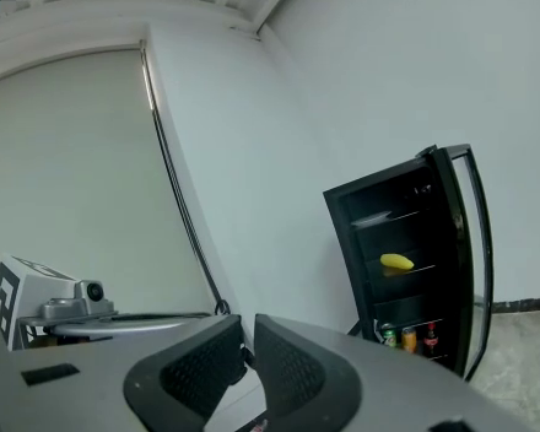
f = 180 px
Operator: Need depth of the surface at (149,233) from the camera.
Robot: 797 mm
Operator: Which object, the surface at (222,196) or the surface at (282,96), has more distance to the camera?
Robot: the surface at (282,96)
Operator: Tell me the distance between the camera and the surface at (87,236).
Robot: 609 mm
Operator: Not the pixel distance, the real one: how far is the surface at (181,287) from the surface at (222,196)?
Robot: 500 mm
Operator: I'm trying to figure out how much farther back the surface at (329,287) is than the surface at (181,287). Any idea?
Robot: 295 mm
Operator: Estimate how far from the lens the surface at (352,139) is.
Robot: 1187 mm
